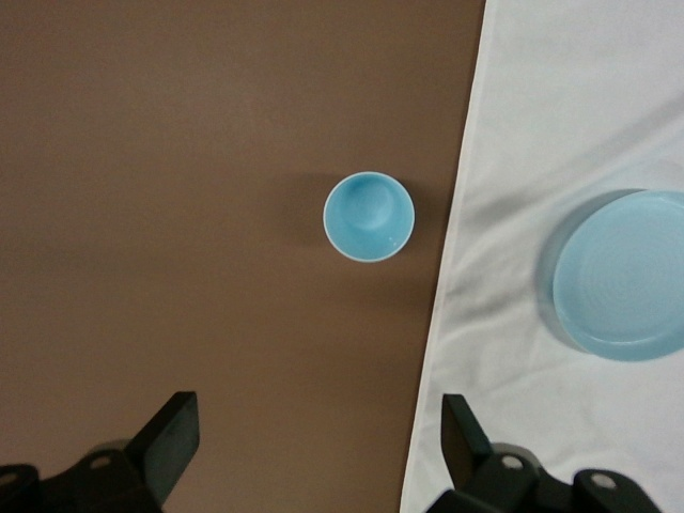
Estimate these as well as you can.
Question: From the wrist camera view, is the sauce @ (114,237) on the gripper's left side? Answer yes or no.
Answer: No sauce in view, so I can't say.

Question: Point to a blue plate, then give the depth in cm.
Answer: (631,274), 43.2 cm

